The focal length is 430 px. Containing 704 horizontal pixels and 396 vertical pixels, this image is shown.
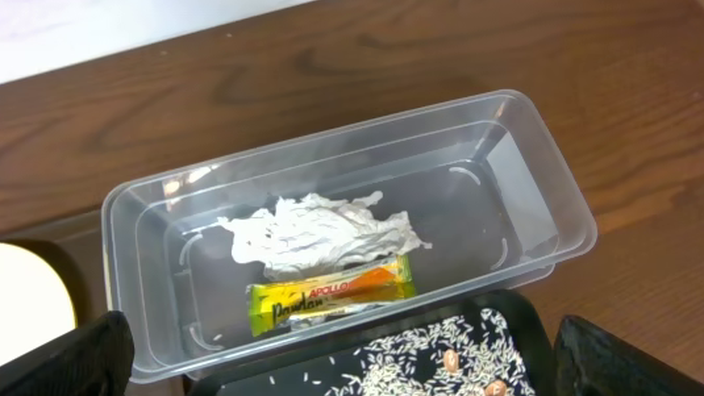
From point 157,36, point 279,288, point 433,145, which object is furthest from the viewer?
point 157,36

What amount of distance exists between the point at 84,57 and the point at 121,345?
467mm

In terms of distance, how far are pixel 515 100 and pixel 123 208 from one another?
11.70 inches

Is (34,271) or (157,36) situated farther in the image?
(157,36)

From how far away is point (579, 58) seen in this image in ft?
1.547

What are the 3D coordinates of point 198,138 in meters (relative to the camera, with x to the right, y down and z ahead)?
(-0.154, -0.059, 0.422)

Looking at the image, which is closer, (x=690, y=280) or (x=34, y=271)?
(x=34, y=271)

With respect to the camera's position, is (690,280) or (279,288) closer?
(279,288)

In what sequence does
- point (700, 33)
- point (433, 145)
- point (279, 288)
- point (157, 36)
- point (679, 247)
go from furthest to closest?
point (700, 33) > point (157, 36) > point (679, 247) > point (433, 145) > point (279, 288)

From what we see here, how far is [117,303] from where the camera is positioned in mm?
259

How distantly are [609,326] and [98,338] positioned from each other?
39.9 centimetres

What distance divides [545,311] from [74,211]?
1.420 feet

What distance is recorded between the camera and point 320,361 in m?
0.345

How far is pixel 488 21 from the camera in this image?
1.599ft

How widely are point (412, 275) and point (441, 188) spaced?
0.288 feet

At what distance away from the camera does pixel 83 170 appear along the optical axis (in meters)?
0.405

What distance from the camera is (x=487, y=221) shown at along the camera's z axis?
1.285ft

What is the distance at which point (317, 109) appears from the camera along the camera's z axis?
437 millimetres

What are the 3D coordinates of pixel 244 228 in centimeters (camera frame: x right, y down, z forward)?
(-9.4, 2.6, 36.9)

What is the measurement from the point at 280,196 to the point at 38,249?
8.91 inches

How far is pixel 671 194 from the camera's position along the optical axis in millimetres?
413

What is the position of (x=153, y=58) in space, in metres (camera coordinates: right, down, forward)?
(-0.217, -0.153, 0.456)

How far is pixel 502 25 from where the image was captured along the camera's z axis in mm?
485
